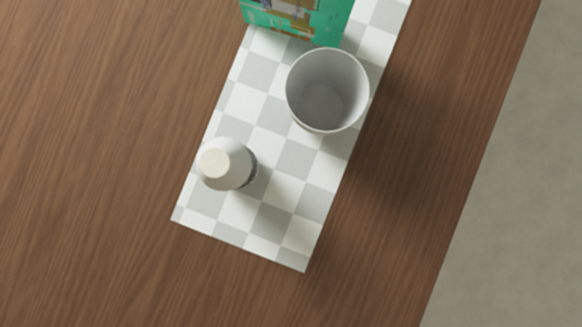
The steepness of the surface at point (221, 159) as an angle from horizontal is 0°.
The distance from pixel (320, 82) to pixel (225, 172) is 0.227 m.
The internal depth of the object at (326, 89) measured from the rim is 0.119 m.
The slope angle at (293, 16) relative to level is 90°.
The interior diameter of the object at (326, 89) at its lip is 0.092 m.
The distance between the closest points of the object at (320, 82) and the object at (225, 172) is 0.065 m.
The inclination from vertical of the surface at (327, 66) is 6°.
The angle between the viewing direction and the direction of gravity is 2°.
